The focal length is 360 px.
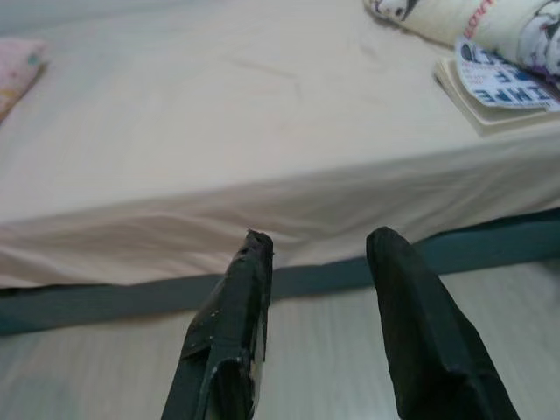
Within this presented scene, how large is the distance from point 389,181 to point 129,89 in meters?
0.62

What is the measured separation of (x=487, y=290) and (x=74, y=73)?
1.15 m

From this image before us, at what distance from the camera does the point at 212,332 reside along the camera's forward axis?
6.5 cm

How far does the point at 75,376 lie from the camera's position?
852mm

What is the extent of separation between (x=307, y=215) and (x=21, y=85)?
79.6 centimetres

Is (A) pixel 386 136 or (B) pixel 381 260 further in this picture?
(A) pixel 386 136

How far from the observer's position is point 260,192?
1.921 feet

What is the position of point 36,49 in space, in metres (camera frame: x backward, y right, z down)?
(-0.905, -0.633, -0.406)

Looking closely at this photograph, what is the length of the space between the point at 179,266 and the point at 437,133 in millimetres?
516

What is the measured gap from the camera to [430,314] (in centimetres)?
6.8

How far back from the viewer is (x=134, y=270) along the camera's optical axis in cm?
68.6

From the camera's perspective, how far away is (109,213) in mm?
599

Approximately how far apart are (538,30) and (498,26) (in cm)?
6.9

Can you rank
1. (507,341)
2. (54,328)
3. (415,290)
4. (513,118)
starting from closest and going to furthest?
(415,290), (513,118), (507,341), (54,328)

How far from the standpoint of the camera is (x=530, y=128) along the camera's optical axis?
1.832 feet

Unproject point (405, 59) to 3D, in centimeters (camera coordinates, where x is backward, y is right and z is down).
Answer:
(-72.8, 24.7, -30.5)

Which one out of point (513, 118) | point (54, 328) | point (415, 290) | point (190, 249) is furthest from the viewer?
point (54, 328)

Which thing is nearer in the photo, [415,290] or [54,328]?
[415,290]

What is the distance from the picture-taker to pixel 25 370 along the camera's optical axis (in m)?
0.88

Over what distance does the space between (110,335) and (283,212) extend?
61.2 cm

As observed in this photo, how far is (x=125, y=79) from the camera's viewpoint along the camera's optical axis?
2.772 ft

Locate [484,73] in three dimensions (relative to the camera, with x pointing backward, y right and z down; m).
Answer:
(-0.638, 0.358, -0.243)
